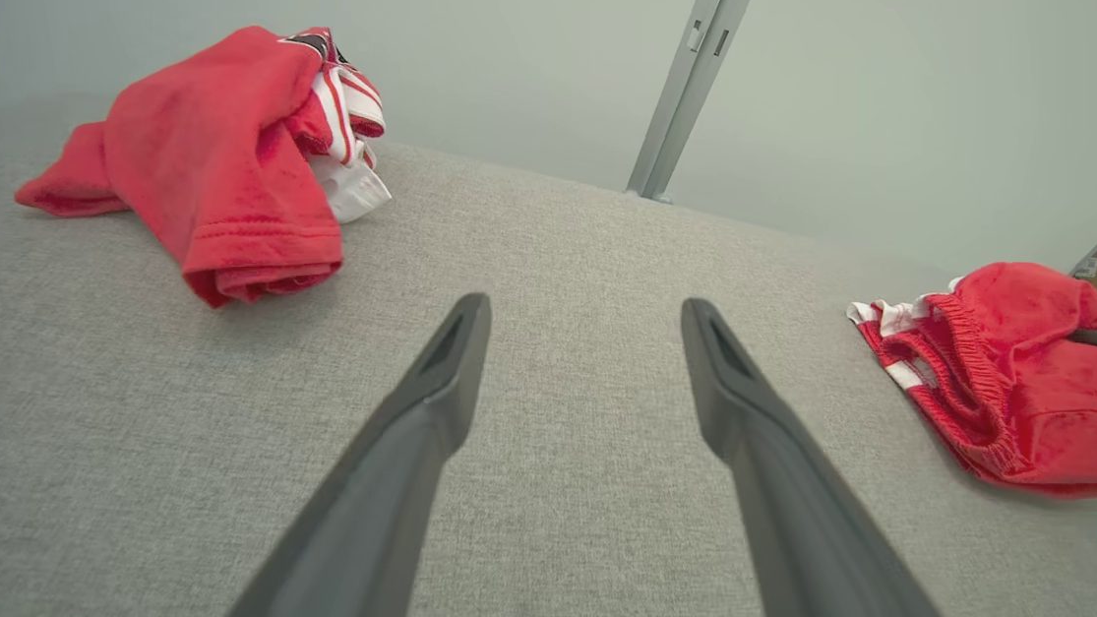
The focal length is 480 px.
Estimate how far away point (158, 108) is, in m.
0.213
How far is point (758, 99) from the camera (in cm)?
66.6
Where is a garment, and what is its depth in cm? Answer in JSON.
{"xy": [206, 138], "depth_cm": 18.7}
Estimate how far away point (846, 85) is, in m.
0.666
